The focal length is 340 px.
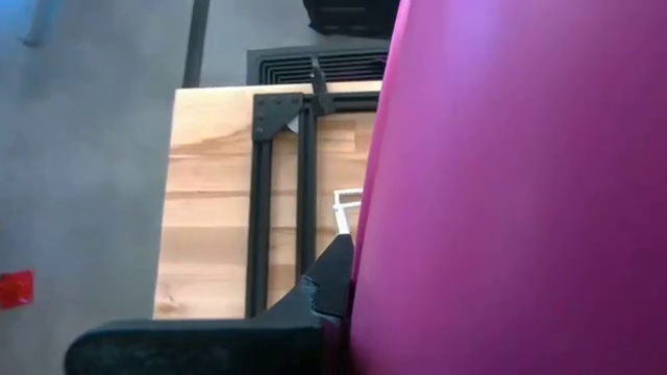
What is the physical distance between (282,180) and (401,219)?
35.2 centimetres

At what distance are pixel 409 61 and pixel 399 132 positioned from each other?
0.014 metres

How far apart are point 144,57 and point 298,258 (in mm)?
1496

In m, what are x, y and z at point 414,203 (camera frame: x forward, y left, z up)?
(0.061, -0.014, -0.002)

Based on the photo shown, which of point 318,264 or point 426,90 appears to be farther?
point 318,264

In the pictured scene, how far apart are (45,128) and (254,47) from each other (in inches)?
38.29

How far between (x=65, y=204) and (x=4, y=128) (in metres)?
0.481

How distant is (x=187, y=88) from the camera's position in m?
1.408

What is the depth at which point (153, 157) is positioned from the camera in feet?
4.462

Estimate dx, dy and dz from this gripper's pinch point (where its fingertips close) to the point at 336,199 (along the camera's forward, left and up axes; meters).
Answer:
(0.288, 0.011, 0.009)

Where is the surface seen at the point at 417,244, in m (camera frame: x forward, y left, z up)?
(0.059, -0.014, -0.009)

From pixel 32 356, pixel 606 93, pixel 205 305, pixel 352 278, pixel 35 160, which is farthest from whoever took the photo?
pixel 35 160

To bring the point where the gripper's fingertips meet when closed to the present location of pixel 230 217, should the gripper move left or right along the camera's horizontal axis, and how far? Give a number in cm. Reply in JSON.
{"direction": "left", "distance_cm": 13.6}

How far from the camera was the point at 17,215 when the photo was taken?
1.377 metres

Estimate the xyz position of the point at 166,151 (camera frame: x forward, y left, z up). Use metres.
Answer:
(1.359, 0.689, 0.158)

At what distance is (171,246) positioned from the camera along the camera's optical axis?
1.318ft

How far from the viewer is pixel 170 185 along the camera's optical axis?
41.7cm

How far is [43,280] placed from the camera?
1307 mm

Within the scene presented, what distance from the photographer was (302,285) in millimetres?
70

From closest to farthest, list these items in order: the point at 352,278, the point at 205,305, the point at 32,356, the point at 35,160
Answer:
the point at 352,278, the point at 205,305, the point at 32,356, the point at 35,160

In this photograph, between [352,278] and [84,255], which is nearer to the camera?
[352,278]

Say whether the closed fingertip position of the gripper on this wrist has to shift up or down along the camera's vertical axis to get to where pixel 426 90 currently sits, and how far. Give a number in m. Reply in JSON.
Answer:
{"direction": "up", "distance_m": 0.038}

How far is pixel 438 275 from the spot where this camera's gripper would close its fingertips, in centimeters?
5.5

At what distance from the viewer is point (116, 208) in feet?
4.374

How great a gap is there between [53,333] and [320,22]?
154.9 cm

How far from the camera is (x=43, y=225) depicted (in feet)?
4.442

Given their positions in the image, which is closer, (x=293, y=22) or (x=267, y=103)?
(x=267, y=103)
